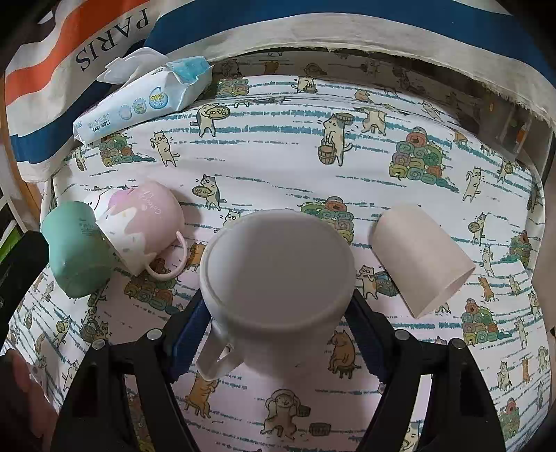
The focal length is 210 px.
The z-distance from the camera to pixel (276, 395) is 5 inches.
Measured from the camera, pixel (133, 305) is 7 inches away.
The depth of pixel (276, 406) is 5 inches.
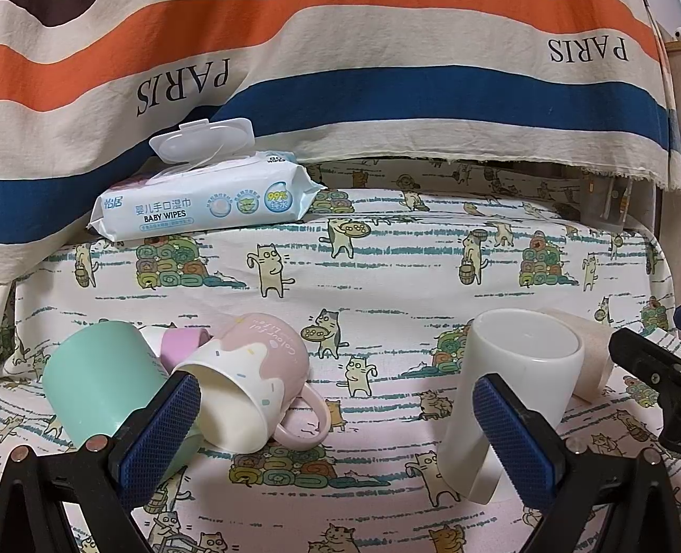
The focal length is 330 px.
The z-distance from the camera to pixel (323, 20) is 10 inches.
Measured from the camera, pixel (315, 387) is 12 inches away.
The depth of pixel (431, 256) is 12 inches.
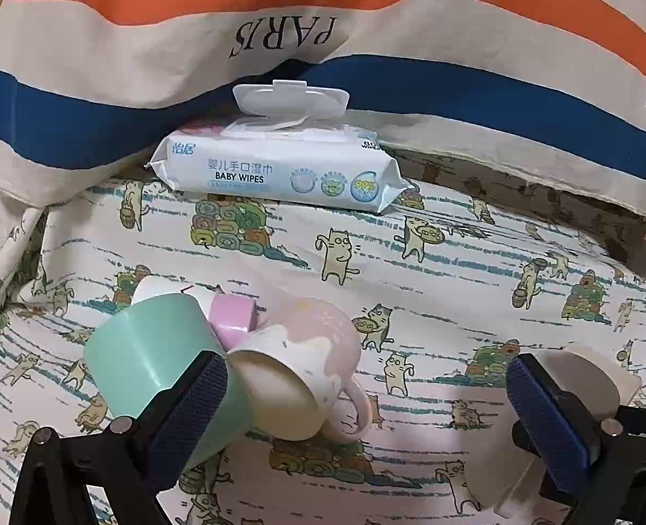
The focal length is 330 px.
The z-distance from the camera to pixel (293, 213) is 11 inches.
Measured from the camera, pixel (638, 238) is 12 inches away.
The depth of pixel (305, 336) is 9 inches.
